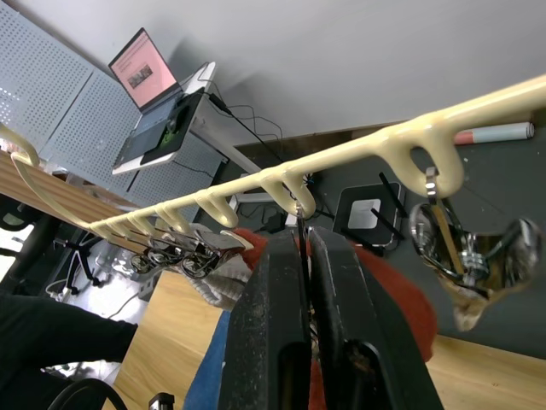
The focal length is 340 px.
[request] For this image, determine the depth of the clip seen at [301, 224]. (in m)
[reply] The camera is 0.098 meters from the clip seen at [301, 224].
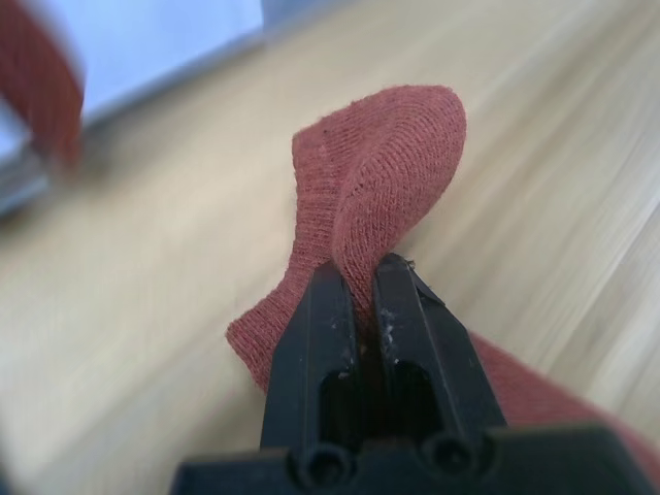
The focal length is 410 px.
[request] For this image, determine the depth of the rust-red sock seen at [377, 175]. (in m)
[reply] The camera is 0.093 meters from the rust-red sock seen at [377, 175].
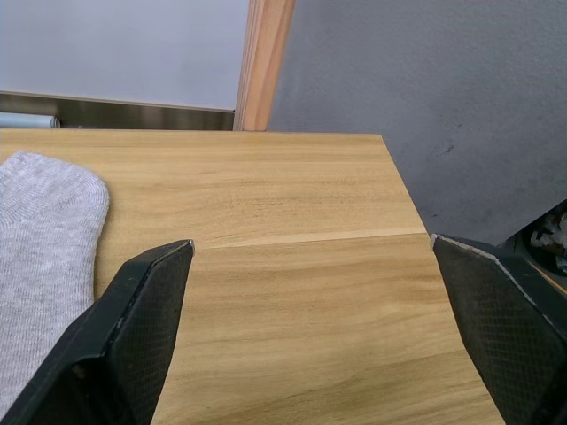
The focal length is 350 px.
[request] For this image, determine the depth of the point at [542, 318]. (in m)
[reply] The camera is 0.062 meters from the point at [542, 318].
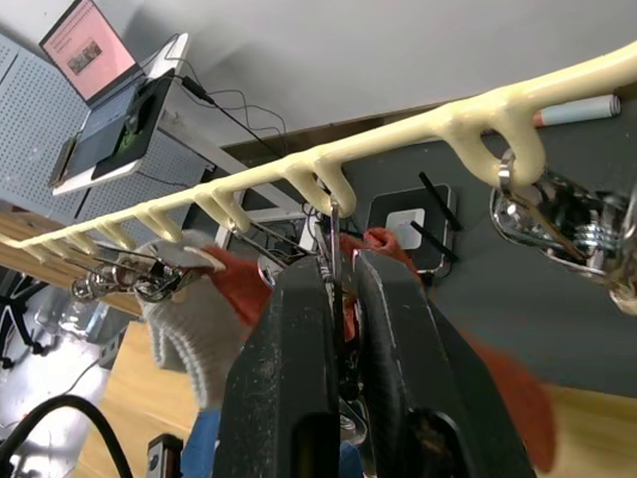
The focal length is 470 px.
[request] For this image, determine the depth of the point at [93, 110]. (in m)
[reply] The camera is 1.357 meters from the point at [93, 110].
